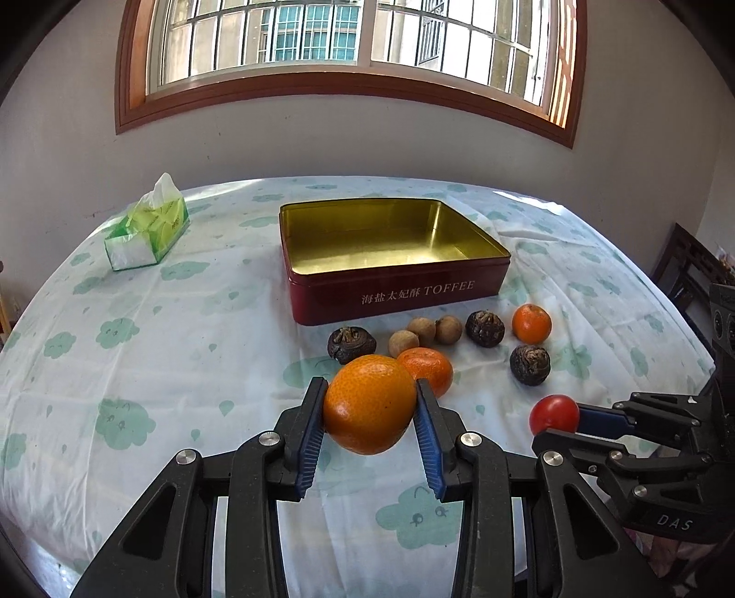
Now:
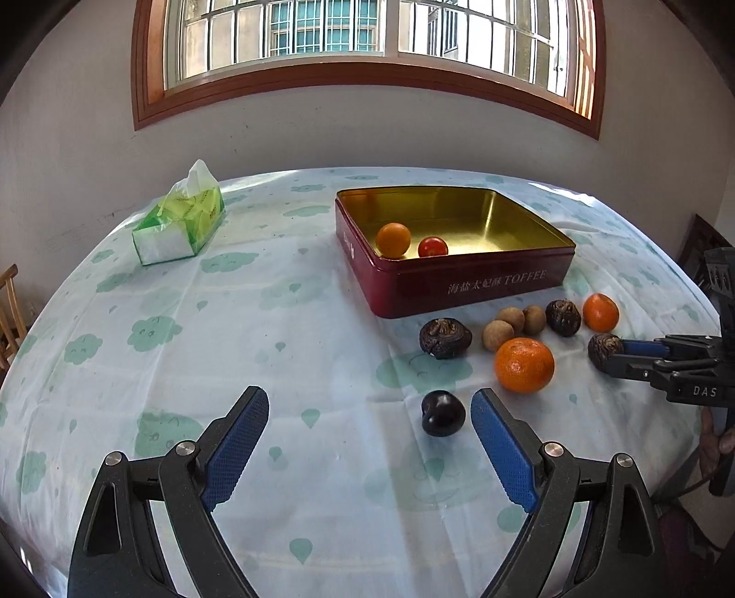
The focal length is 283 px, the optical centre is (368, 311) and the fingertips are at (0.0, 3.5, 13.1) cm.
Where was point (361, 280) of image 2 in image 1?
[289, 290]
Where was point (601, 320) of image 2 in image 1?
[529, 332]
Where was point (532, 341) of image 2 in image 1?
[430, 351]
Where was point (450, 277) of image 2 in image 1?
[368, 288]
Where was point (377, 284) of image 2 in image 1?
[295, 296]
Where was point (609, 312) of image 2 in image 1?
[539, 323]
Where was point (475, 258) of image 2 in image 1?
[391, 270]
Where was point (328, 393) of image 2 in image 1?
[243, 388]
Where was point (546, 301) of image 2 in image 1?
[470, 311]
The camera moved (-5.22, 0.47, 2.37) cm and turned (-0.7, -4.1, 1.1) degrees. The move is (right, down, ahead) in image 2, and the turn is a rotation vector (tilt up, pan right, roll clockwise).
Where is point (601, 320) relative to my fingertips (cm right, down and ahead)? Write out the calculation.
Match in image 1: (529, 332)
Lens distortion: too large to triangulate
Estimated depth ≈ 20.0 cm
Right of the camera ≈ 22.0 cm
Down from the camera ≈ 0.8 cm
Offset = (right, down, depth) - fingertips = (22.0, 0.8, 20.0) - (0.0, 3.5, 13.1) = (22.0, -2.7, 6.9) cm
Between the fingers? no
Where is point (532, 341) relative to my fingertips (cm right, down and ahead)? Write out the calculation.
Match in image 1: (430, 351)
Lens distortion: too large to triangulate
Estimated depth ≈ 16.4 cm
Right of the camera ≈ 10.8 cm
Down from the camera ≈ 2.0 cm
Offset = (right, down, depth) - fingertips = (10.8, 2.0, 16.4) - (0.0, 3.5, 13.1) = (10.8, -1.5, 3.3) cm
Between the fingers? no
